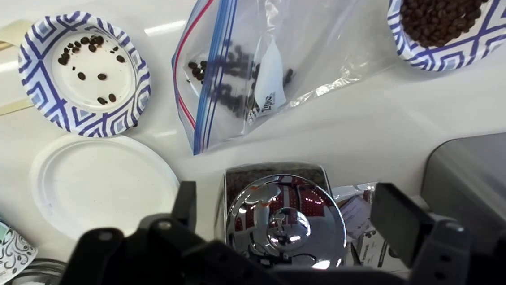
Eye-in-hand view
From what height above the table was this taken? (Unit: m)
About 0.415 meters
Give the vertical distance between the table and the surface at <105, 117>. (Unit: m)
About 0.018 meters
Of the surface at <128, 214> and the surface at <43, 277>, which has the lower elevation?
The surface at <128, 214>
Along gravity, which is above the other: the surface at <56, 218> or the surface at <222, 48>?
The surface at <222, 48>
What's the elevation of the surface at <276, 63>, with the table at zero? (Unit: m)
About 0.084 meters
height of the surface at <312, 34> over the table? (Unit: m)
About 0.000 meters
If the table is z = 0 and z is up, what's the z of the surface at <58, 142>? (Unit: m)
About 0.016 meters
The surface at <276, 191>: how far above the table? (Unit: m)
About 0.120 meters
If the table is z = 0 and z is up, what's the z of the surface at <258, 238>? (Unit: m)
About 0.157 meters
